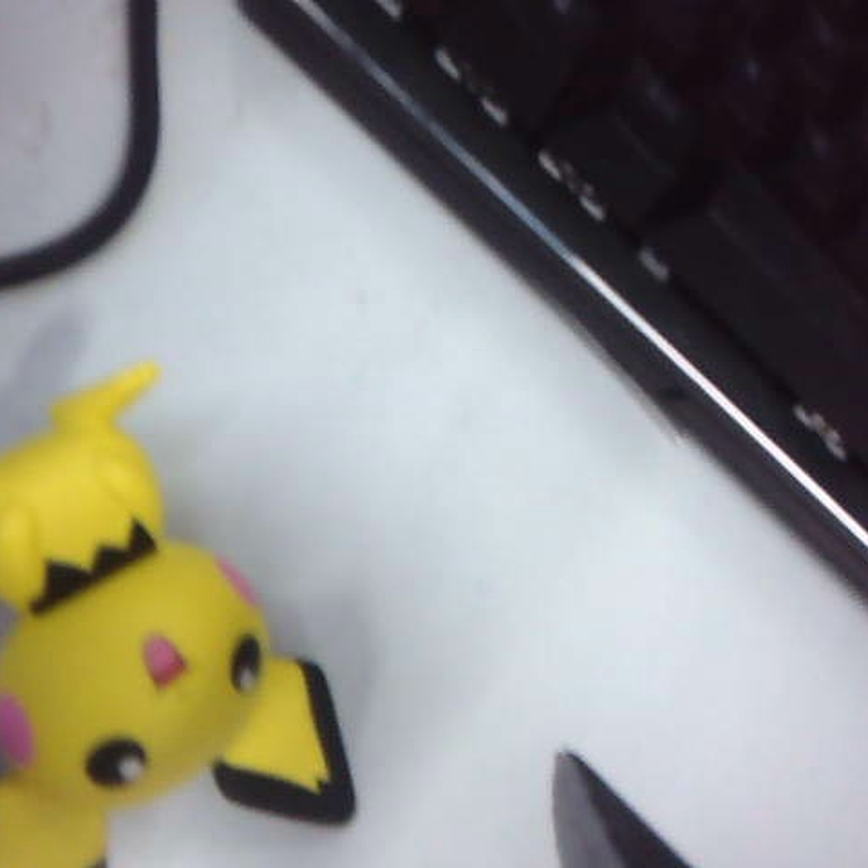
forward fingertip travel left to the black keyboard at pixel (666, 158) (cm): 7
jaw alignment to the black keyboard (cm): right by 6; up by 5
